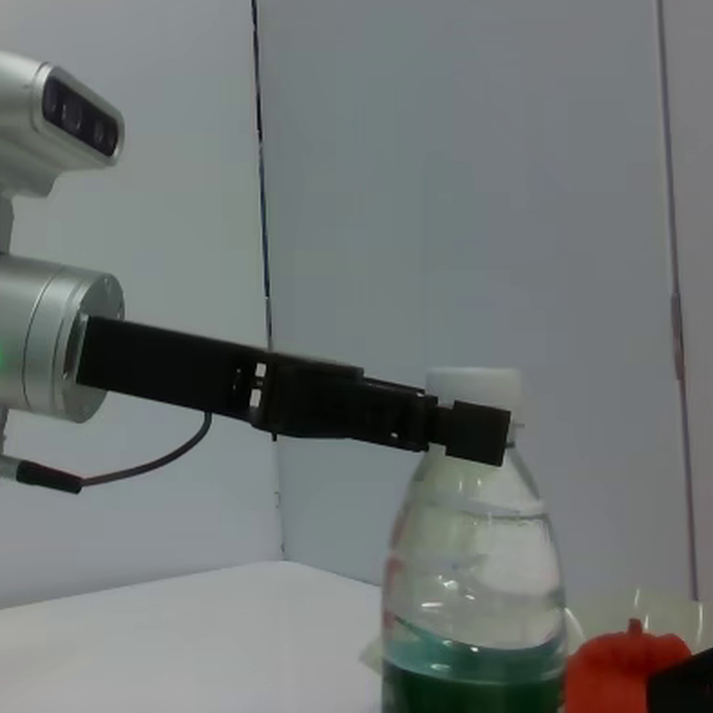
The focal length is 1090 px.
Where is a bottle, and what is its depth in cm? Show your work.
Position in the image: (476, 603)
Opposite edges: (391, 541), (552, 541)
Span in the image = 552 - 391 = 161 px
True span: about 5.0 cm
Distance from the camera = focal length * true span / span in the image = 1090 * 5.0 / 161 = 33.9 cm
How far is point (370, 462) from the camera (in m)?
0.84
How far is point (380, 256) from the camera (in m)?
0.83
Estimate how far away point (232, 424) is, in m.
0.93
